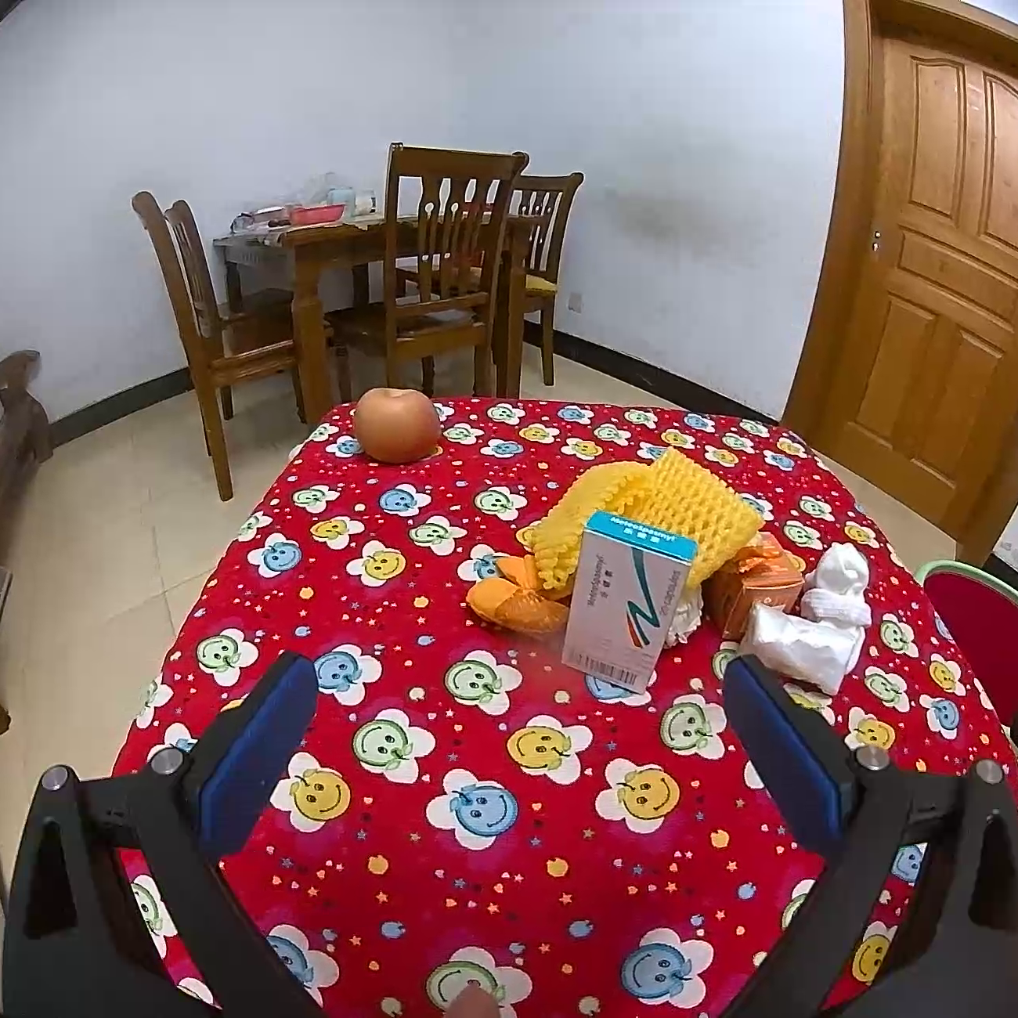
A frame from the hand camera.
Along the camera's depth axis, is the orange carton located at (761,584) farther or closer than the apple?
closer
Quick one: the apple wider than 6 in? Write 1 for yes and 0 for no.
0
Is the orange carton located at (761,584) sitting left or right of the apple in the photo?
right
